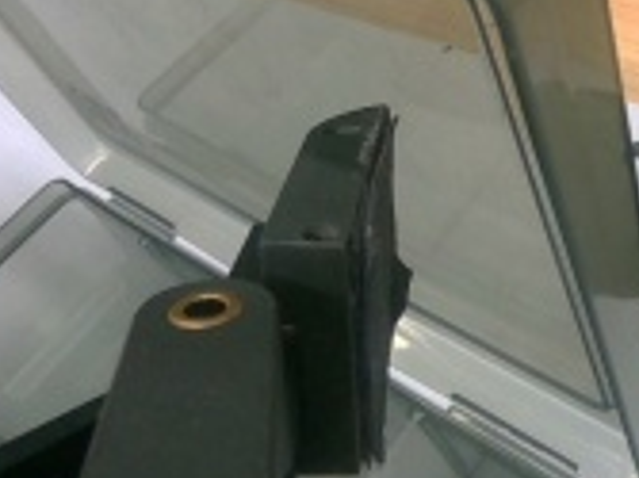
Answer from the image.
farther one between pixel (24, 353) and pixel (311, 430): pixel (24, 353)
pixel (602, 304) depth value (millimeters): 103
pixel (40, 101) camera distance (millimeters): 265
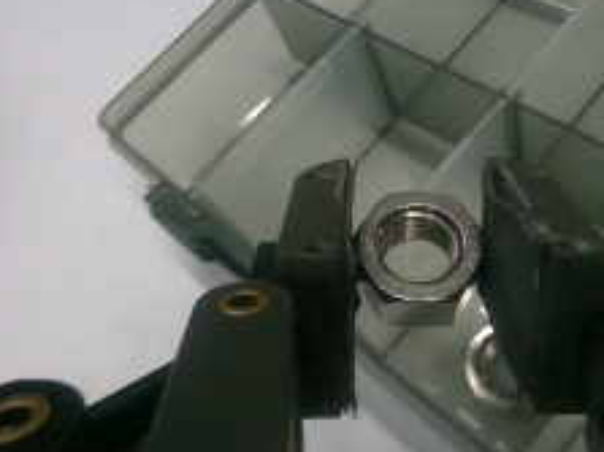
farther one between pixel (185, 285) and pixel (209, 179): pixel (185, 285)
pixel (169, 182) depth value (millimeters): 156
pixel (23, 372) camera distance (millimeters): 202
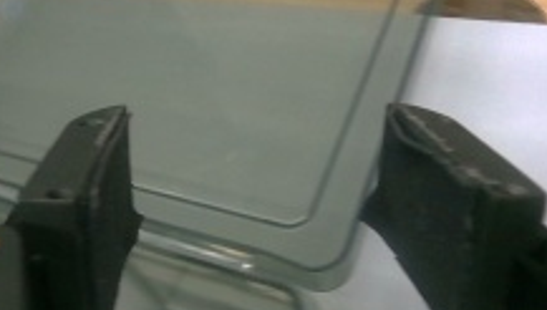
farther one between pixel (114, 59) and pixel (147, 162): pixel (114, 59)
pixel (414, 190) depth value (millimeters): 92
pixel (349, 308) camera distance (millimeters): 144
